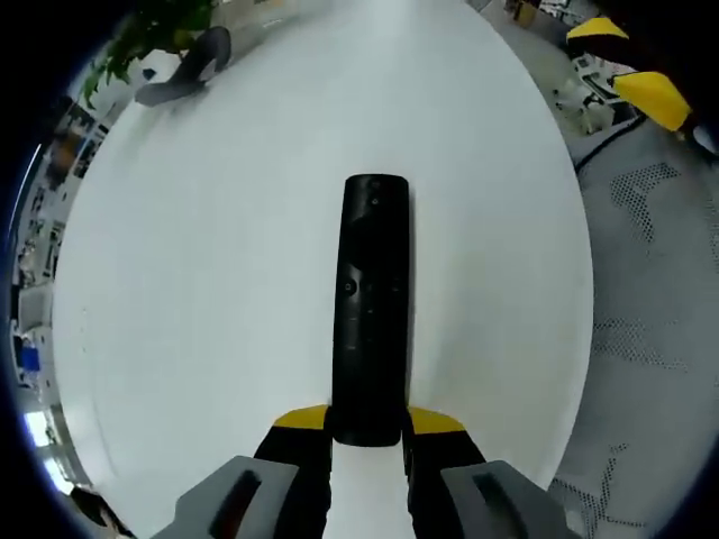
What does the black remote located at <367, 410> measure across? (in centimetres) Round it. Tell me briefly.
Around 4 cm, I'd say.

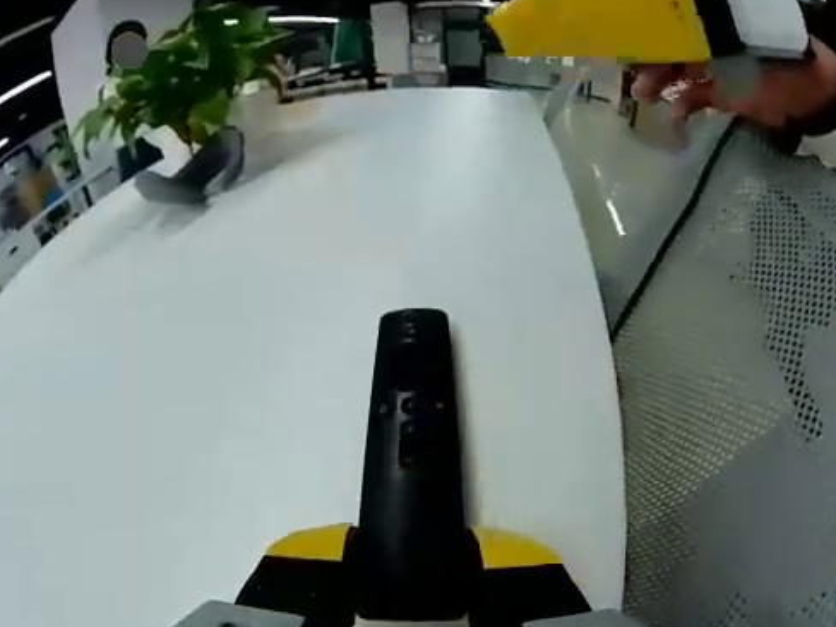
What does the long black remote control located at <415, 557> measure across? (in centimetres) Round it. Tell me briefly.
Around 4 cm, I'd say.

